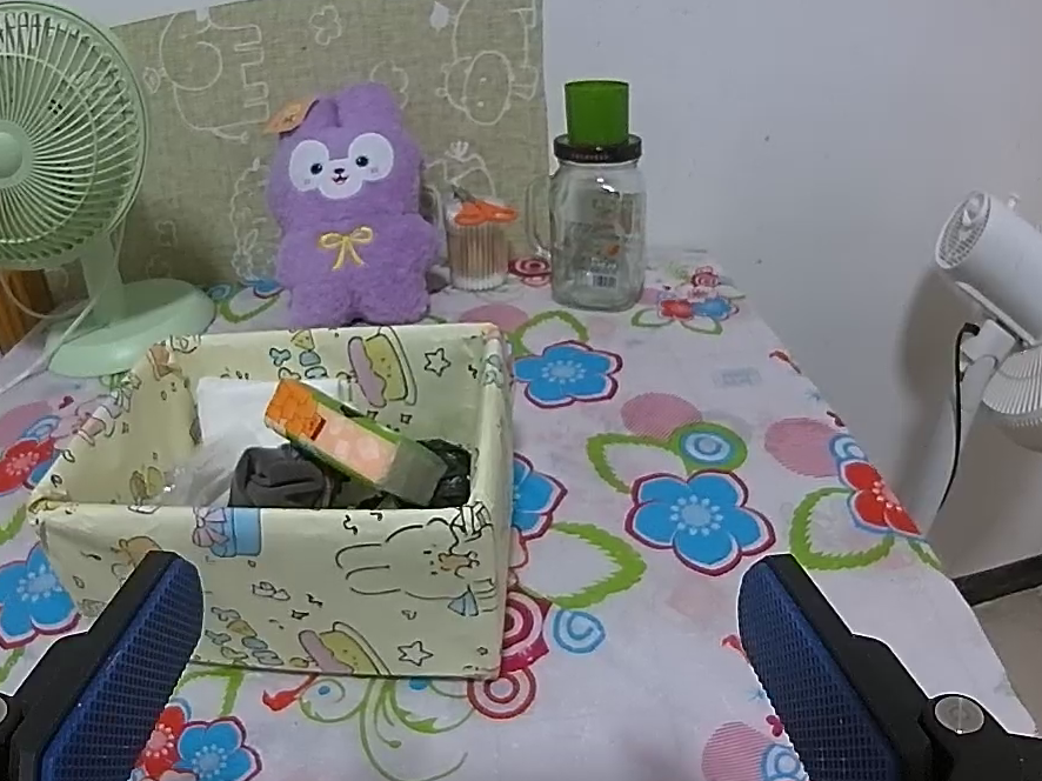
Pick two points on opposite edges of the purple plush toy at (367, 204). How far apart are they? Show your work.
Physical size ≈ 13.0 cm
Edge pixels: (273, 215), (420, 198)
Apparent size = √((420 − 273)² + (215 − 198)²) = 148 px
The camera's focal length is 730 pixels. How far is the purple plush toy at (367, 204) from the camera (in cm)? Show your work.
Distance from the camera = focal length × physical size ÷ apparent size = 730 × 13.0 ÷ 148 = 64.1 cm
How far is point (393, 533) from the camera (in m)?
0.249
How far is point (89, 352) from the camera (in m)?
0.581
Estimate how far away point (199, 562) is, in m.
0.260
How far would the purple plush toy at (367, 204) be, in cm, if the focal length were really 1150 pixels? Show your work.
Distance from the camera = focal length × physical size ÷ apparent size = 1150 × 13.0 ÷ 148 = 101.0 cm
